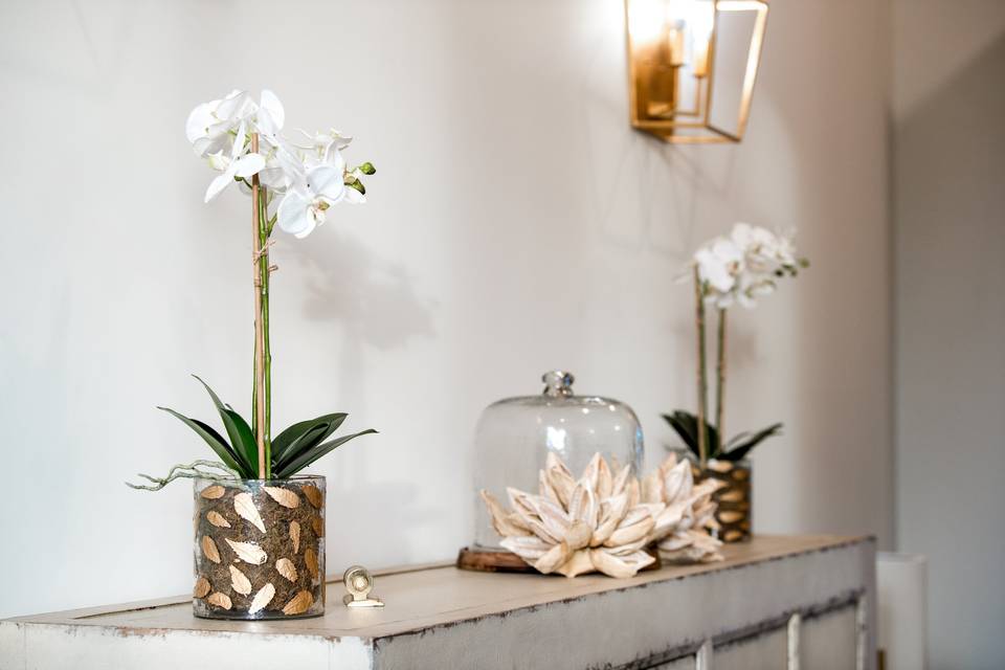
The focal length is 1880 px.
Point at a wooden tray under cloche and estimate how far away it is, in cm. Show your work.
Position in the image: (510, 561)
Opposite edges: (458, 561), (659, 563)
Size in the image = √((659 − 458)² + (563 − 561)²) = 201 px
True size ≈ 23.7 cm
Depth = focal length × true size / size in the image = 1880 × 23.7 / 201 = 221.7 cm
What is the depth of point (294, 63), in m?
2.173
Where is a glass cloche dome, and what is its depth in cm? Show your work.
Position in the image: (543, 433)
Opposite edges: (474, 477), (625, 404)
Size in the image = √((625 − 474)² + (477 − 404)²) = 168 px
True size ≈ 20.5 cm
Depth = focal length × true size / size in the image = 1880 × 20.5 / 168 = 229.4 cm
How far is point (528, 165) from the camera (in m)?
2.621
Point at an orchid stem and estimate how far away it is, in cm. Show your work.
Position in the image: (258, 318)
Opposite edges: (254, 133), (261, 478)
Size in the image = √((261 − 254)² + (478 − 133)²) = 345 px
True size ≈ 33.3 cm
Depth = focal length × true size / size in the image = 1880 × 33.3 / 345 = 181.5 cm
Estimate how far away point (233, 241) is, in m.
2.063
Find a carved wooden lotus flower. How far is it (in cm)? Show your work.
Position in the image: (578, 520)
Opposite edges: (490, 514), (655, 525)
Size in the image = √((655 − 490)² + (525 − 514)²) = 165 px
True size ≈ 18.8 cm
Depth = focal length × true size / size in the image = 1880 × 18.8 / 165 = 214.2 cm
